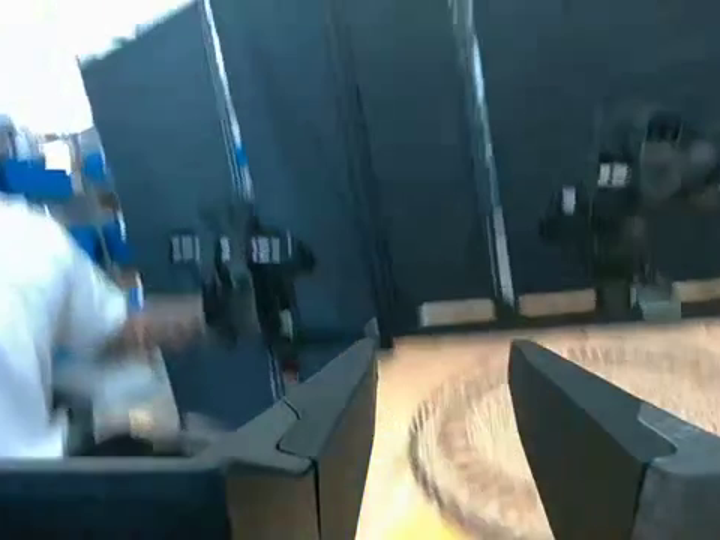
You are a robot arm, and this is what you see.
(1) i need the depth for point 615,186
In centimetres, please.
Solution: About 52.0cm.
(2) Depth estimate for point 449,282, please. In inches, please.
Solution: 34.6in or so.
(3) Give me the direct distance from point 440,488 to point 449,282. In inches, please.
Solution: The distance is about 20.1in.
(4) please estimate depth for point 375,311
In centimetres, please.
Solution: Around 84.8cm.
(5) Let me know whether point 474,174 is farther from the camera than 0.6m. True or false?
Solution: True
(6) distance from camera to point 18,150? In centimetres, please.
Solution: 247.0cm.
